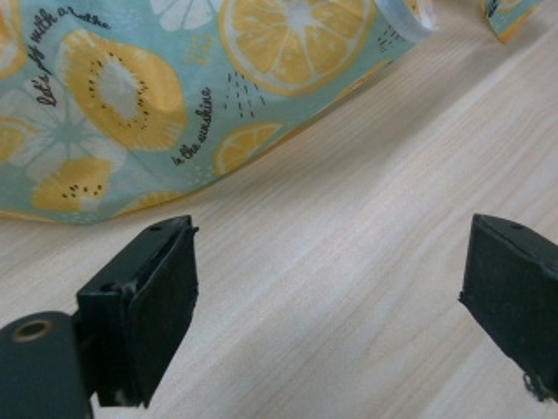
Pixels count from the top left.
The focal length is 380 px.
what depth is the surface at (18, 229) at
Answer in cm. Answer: The surface at (18, 229) sits about 16.6 cm away.
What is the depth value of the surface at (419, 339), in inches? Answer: 5.2 in, roughly.
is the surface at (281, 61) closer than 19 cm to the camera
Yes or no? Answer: yes
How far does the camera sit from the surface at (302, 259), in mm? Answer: 151 mm from the camera.
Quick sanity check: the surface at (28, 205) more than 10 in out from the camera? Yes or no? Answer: no
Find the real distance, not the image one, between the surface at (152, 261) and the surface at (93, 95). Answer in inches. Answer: Around 3.7 in.
